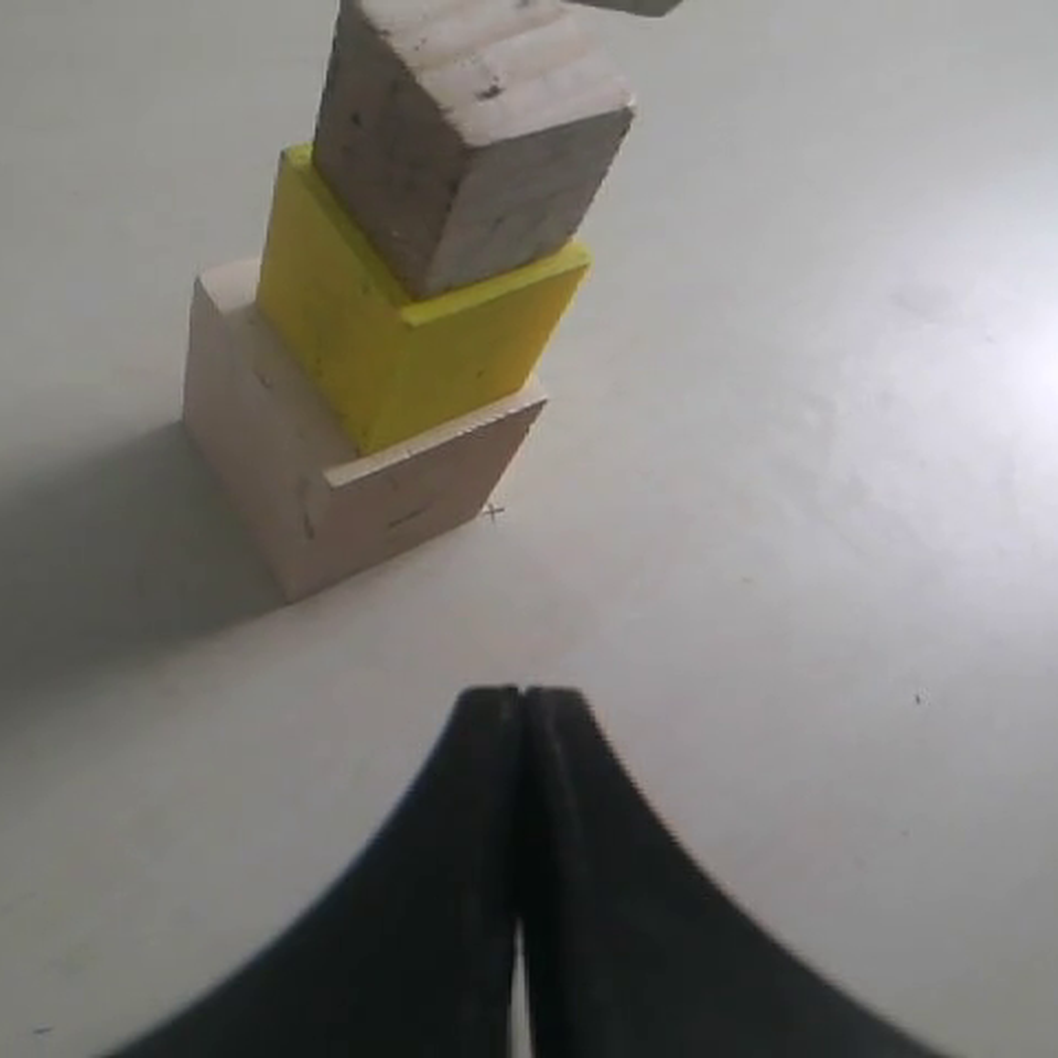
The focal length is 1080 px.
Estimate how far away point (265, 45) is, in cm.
49.7
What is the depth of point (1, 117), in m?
0.431
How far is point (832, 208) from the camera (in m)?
0.561
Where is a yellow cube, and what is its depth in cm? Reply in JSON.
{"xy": [400, 364], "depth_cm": 26.8}
